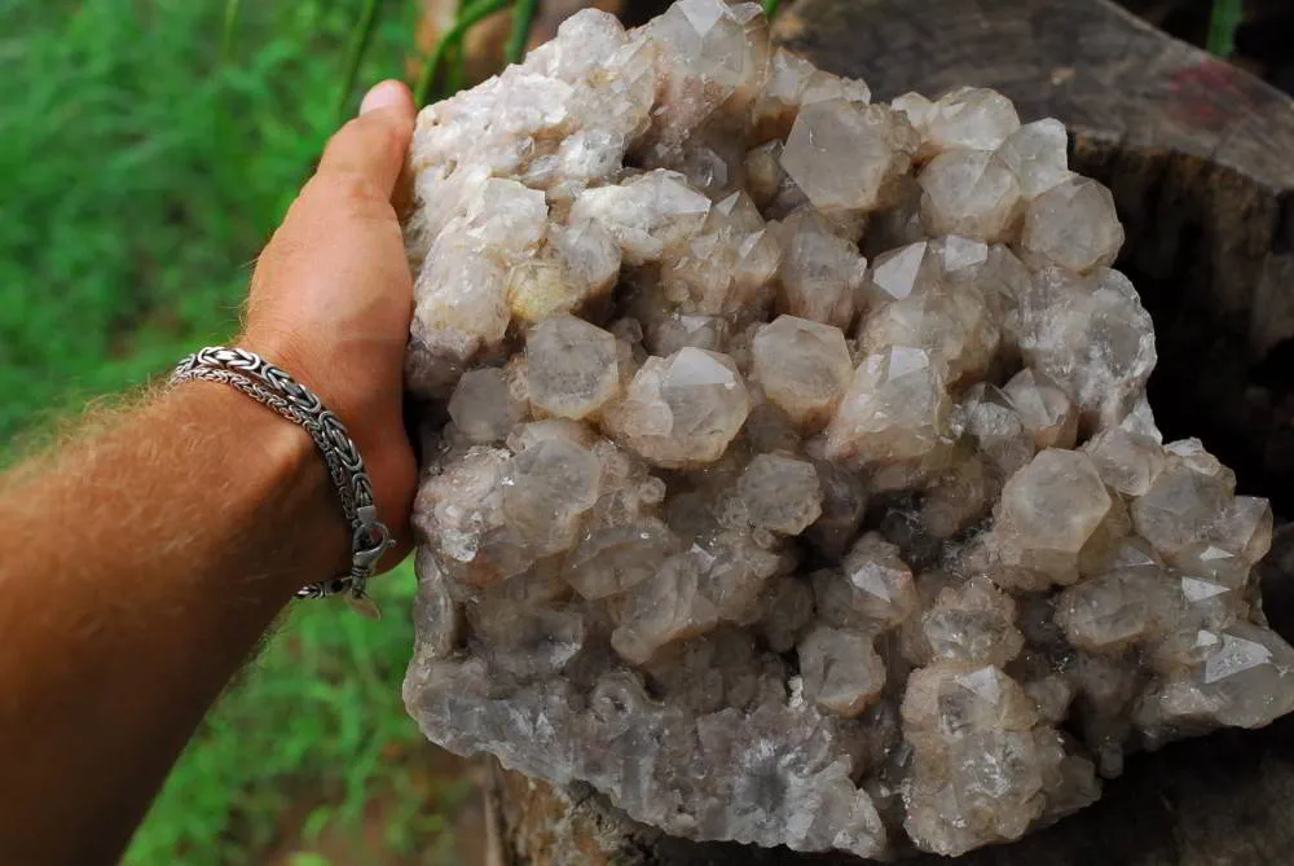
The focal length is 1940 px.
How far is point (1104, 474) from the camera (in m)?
0.492
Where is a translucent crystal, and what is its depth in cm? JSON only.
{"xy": [682, 408], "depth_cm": 47.2}
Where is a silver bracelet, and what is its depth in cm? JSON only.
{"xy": [329, 447], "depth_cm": 48.8}
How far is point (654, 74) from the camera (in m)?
0.522
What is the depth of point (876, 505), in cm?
50.7
